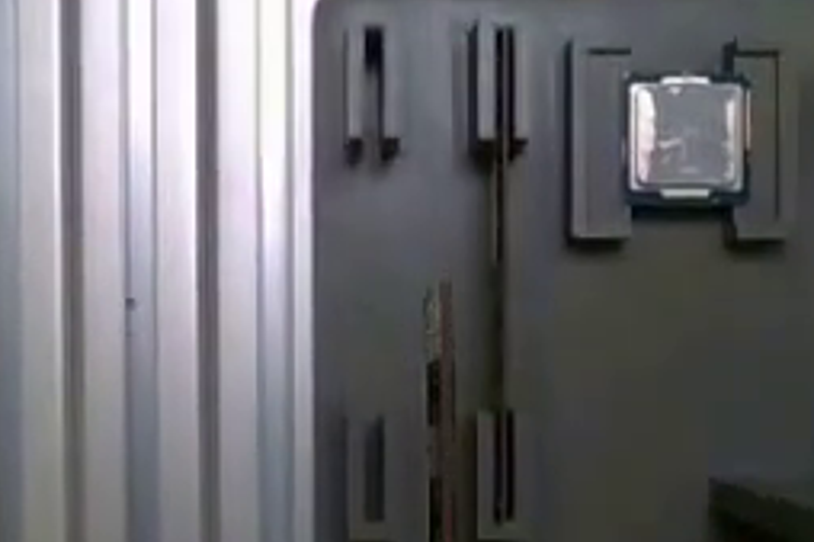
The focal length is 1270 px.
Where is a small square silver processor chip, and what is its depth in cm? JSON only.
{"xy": [687, 120], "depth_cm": 35.4}
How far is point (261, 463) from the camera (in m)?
0.375
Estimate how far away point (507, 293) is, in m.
0.365
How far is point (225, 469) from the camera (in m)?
0.374
